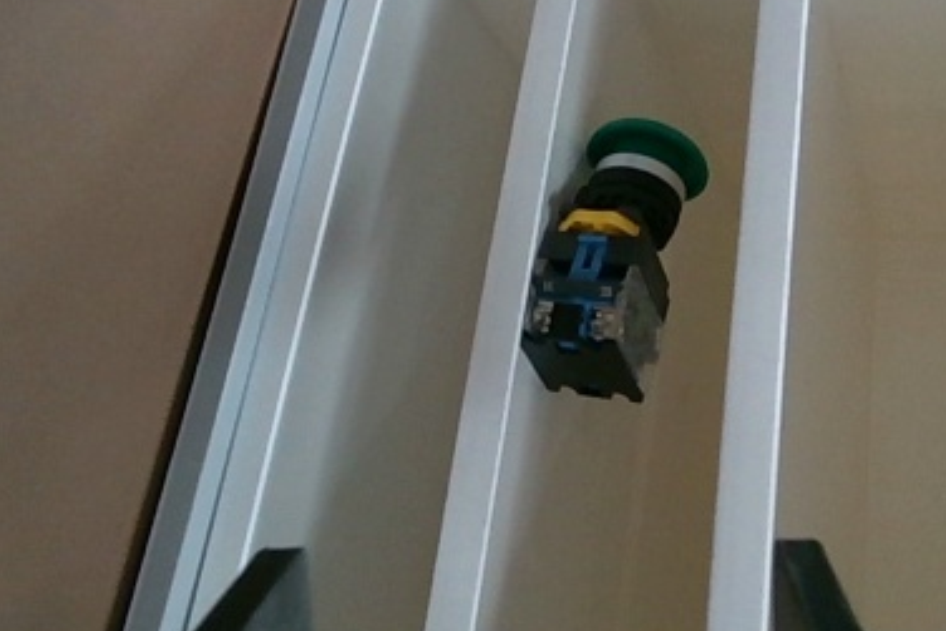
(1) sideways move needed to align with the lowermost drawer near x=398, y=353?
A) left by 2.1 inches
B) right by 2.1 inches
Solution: A) left by 2.1 inches
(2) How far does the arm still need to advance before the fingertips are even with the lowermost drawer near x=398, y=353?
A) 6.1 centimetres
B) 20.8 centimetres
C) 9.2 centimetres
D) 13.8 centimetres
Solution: D) 13.8 centimetres
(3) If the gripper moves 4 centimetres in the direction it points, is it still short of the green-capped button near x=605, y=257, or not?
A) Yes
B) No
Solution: A) Yes
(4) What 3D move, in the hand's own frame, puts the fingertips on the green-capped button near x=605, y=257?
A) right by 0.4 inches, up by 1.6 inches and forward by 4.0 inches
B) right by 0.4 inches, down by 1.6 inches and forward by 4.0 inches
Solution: A) right by 0.4 inches, up by 1.6 inches and forward by 4.0 inches
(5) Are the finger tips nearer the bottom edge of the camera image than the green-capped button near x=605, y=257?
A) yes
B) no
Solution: A) yes
